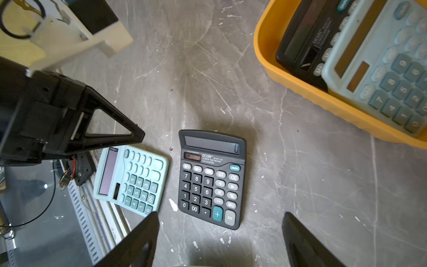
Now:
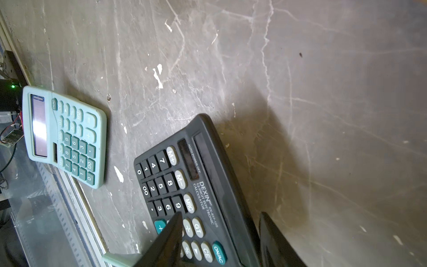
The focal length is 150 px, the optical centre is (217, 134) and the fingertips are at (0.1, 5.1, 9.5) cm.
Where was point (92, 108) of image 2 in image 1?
[160, 156]
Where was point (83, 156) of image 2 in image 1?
[145, 192]
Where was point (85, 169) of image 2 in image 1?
[144, 202]
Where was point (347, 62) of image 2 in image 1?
[319, 135]
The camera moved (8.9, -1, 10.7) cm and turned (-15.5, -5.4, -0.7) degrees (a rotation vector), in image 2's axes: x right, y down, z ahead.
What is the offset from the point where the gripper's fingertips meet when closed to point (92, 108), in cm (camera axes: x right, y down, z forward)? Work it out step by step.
Same point in image 1: (160, 156)
Lens distortion: small
With the camera's turn undone = (160, 156) rotated by (15.5, 5.4, 0.7) degrees = (176, 114)
Parallax in x = 176 − 92 = 84 px
Pixels from centre = 176 − 217 = -41 px
Depth = (focal length × move right − pixels from centre × move ahead) ÷ parallax = (150 × 8.9 − (-41) × 10.7) ÷ 84 = (1335 − (-438.7)) ÷ 84 = 1773.7 ÷ 84 = 21.1 cm
Right of the camera ≈ -17.6 cm
Down from the camera ≈ -3.4 cm
From the fingertips = (right, down, depth) − fingertips = (-17.6, -3.4, 21.1) − (0.1, 5.1, 9.5) = (-17.7, -8.5, 11.6) cm
Would the fingertips close on that exact spot? no
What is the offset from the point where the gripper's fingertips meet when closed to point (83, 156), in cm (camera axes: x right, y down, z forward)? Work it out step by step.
Same point in image 1: (145, 192)
Lens distortion: small
With the camera's turn undone = (145, 192) rotated by (15.5, 5.4, 0.7) degrees = (165, 147)
Parallax in x = 165 − 83 = 82 px
Pixels from centre = 165 − 217 = -52 px
Depth = (focal length × move right − pixels from centre × move ahead) ÷ parallax = (150 × 8.9 − (-52) × 10.7) ÷ 82 = (1335 − (-556.4)) ÷ 82 = 1891.4 ÷ 82 = 23.1 cm
Right of the camera ≈ -20.8 cm
Down from the camera ≈ 3.2 cm
From the fingertips = (right, down, depth) − fingertips = (-20.8, 3.2, 23.1) − (0.1, 5.1, 9.5) = (-20.9, -1.9, 13.6) cm
Would the fingertips close on that exact spot? no
